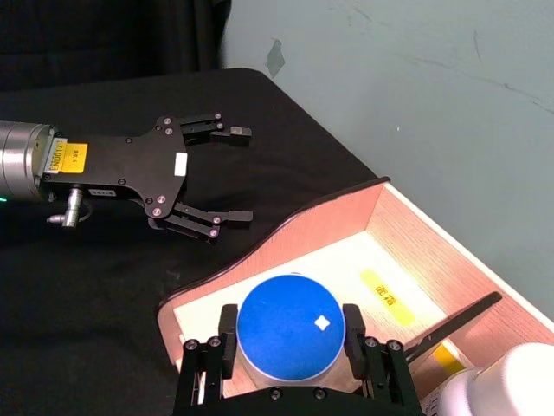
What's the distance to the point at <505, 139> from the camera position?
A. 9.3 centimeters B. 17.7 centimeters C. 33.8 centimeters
C. 33.8 centimeters
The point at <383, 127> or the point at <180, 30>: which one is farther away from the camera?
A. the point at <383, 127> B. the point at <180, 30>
B. the point at <180, 30>
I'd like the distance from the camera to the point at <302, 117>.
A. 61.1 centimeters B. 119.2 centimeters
A. 61.1 centimeters
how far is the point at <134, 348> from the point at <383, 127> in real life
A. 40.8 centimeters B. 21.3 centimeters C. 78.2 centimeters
A. 40.8 centimeters
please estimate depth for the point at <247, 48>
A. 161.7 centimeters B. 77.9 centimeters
B. 77.9 centimeters
